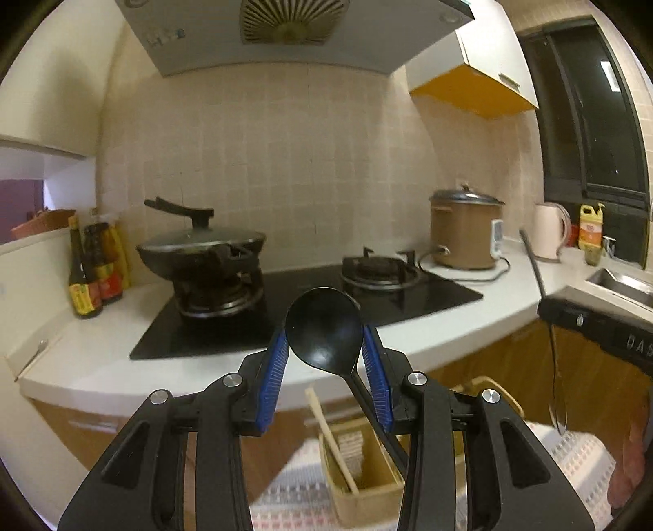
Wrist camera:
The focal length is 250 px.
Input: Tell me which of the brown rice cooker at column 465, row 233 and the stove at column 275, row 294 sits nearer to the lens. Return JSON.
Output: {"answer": "stove"}
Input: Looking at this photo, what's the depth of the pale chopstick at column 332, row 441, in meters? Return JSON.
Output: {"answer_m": 0.173}
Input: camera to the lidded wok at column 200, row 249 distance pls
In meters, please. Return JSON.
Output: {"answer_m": 0.387}
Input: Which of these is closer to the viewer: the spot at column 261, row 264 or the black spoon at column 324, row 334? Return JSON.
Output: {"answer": "black spoon at column 324, row 334"}
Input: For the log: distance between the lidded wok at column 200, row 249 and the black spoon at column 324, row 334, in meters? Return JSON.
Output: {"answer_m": 0.351}
